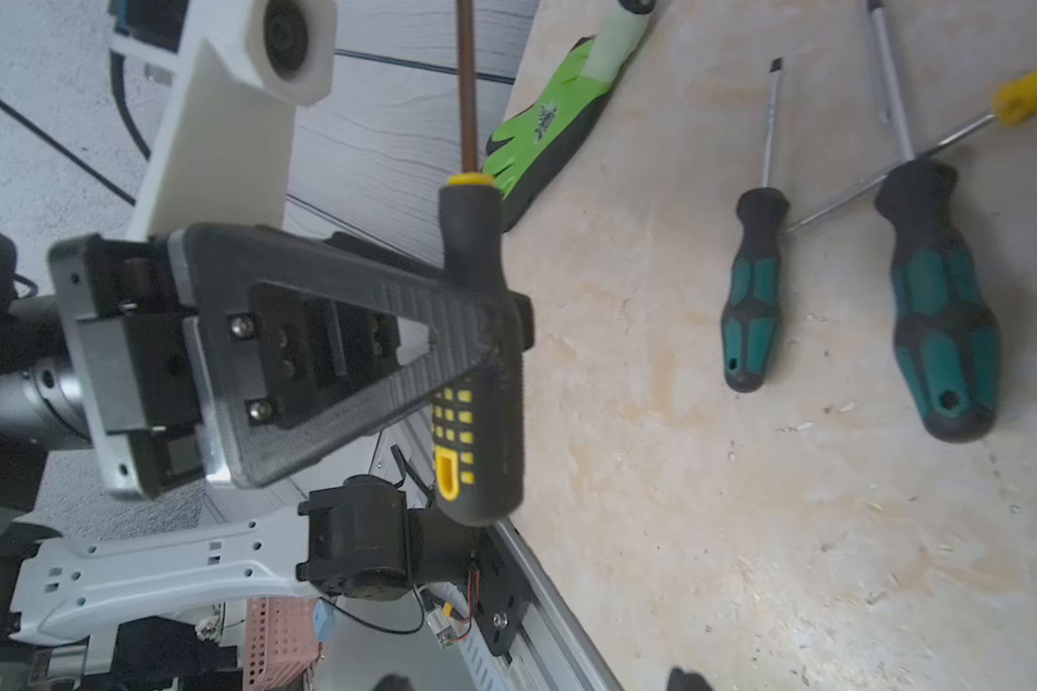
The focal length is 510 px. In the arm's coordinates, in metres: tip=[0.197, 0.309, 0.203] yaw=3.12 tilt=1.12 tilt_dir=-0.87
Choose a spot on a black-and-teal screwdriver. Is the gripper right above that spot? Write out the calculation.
Black-and-teal screwdriver: at (750, 313)
Spot straight below the gripper: (927, 614)
Offset right in the image: about -0.044 m
Offset up in the image: about 0.128 m
Image right, in the arm's axes = (cos(yaw), sin(yaw)) = (cos(3.12), sin(3.12)) = (-1.000, 0.022)
Image up, in the arm's axes = (-sin(yaw), cos(yaw)) = (-0.022, -1.000)
Move = offset right * image right + offset up * image up = -0.044 * (-1.000, 0.022) + 0.128 * (-0.022, -1.000) = (0.041, -0.129) m
New position = tip + move = (0.197, 0.309) + (0.041, -0.129) = (0.238, 0.180) m
Length of the move = sqrt(0.041^2 + (-0.129)^2) = 0.135 m
Lined up (within 0.02 m)? 0.135 >= 0.02, so no
